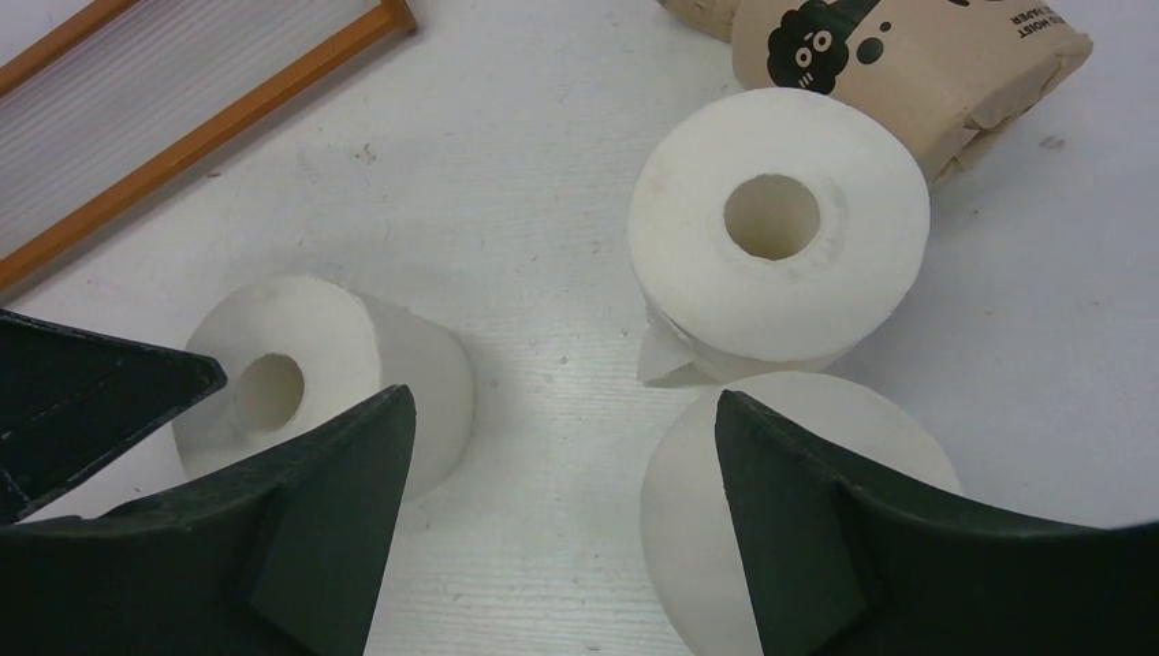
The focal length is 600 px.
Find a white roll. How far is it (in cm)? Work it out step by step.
Location: (778, 215)
Opposite edges: (631, 244), (928, 220)
Size in the image = √((928 − 631)² + (244 − 220)²) = 298 px
Real size ≈ 10.8 cm
Depth = focal length × real size / size in the image = 600 × 10.8 / 298 = 21.7 cm
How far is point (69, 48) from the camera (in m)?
0.482
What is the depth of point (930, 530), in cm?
6.1
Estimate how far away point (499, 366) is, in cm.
34.7
